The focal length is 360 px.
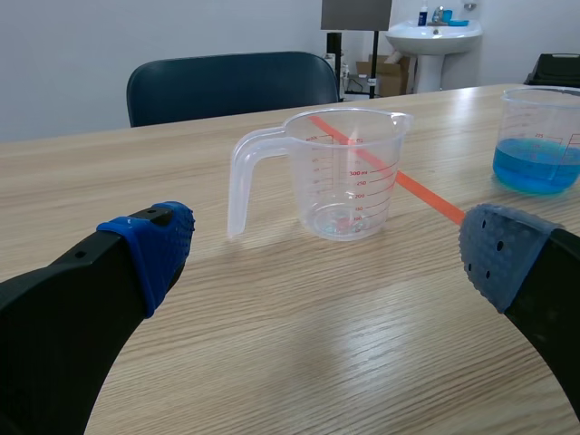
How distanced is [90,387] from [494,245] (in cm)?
10.7

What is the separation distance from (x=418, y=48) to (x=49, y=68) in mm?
1562

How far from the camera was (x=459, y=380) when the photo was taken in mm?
181

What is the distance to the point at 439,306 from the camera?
0.226m

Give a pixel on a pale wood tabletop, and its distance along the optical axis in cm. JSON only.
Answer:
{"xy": [272, 362], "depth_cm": 19.3}

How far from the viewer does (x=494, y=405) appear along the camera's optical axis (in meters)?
0.169

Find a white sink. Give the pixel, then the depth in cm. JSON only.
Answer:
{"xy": [432, 34], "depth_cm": 171.2}

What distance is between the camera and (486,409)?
0.168m

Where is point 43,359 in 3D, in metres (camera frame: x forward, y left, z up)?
(0.063, 0.045, -0.024)

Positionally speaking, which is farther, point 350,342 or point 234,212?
point 234,212

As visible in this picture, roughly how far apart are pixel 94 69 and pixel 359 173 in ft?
4.041

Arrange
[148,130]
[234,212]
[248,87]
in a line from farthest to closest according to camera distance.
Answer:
[248,87], [148,130], [234,212]

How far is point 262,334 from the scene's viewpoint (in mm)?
209

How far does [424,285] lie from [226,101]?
23.43 inches

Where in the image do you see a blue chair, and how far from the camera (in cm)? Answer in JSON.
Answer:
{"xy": [227, 87], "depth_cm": 70.9}

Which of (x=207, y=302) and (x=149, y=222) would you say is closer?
(x=149, y=222)

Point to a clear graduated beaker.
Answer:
[349, 173]

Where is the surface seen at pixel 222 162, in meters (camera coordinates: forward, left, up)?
(0.442, 0.087, 0.076)

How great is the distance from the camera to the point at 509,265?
9.3cm

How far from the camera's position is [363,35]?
178.1 centimetres

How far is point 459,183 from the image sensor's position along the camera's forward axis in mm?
378
